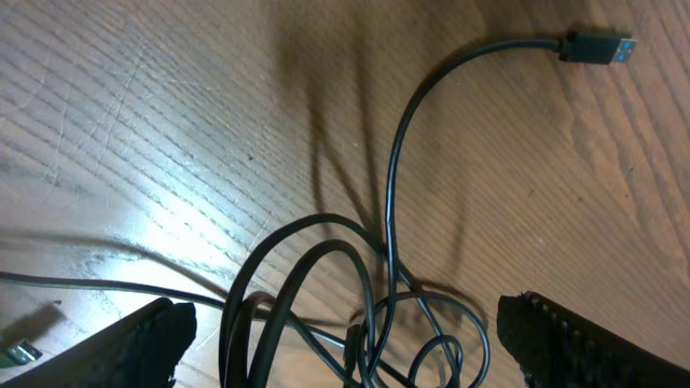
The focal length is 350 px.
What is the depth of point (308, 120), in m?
0.17
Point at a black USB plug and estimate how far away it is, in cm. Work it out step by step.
Pixel: (599, 49)
Edge pixels: (597, 62), (599, 34)
Span in pixels = sqrt((599 - 597)^2 + (62 - 34)^2) = 28 px
Physical span ≈ 1.4 cm
Distance from the camera = focal length * physical span / span in pixels = 350 * 1.4 / 28 = 17.5 cm
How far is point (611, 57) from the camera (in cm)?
19.1
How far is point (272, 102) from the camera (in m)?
0.17
